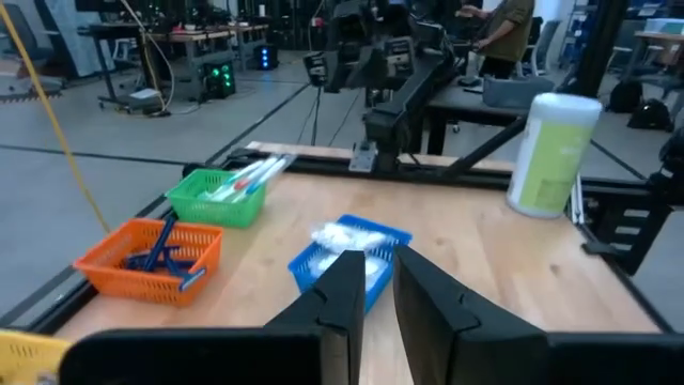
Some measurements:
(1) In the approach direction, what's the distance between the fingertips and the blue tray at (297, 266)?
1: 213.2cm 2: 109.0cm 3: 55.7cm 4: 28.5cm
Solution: 4
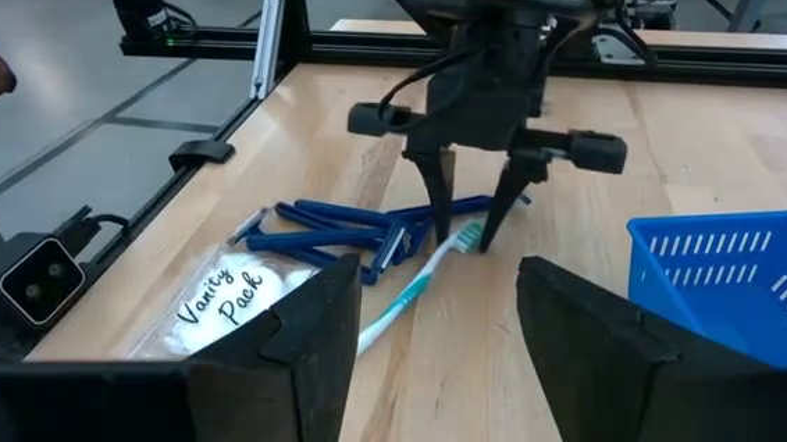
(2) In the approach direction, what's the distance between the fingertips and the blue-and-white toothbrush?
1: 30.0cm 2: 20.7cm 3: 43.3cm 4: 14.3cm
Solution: 2
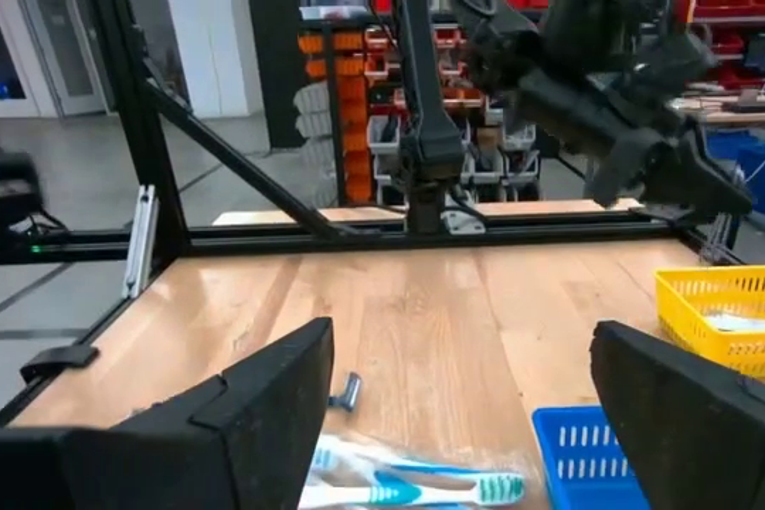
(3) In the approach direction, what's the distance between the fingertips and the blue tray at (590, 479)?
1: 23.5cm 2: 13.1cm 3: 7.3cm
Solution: 2
